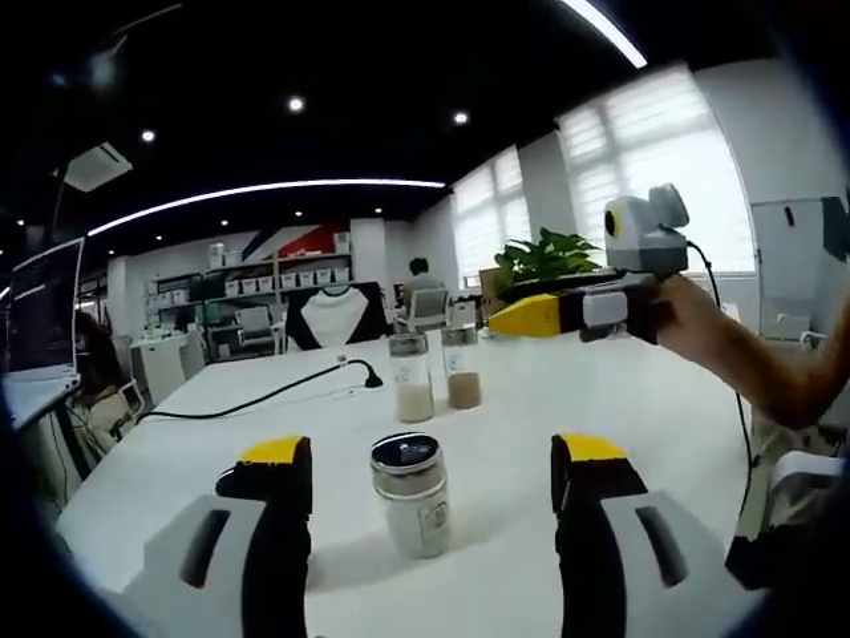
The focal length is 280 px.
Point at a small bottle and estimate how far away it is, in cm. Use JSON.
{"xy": [408, 348], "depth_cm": 36.6}
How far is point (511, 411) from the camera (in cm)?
37.6
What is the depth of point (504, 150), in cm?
306.3
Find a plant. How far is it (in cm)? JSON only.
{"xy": [559, 255], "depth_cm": 85.4}
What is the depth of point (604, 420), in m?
0.294
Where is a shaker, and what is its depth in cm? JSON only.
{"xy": [408, 471], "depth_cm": 13.5}
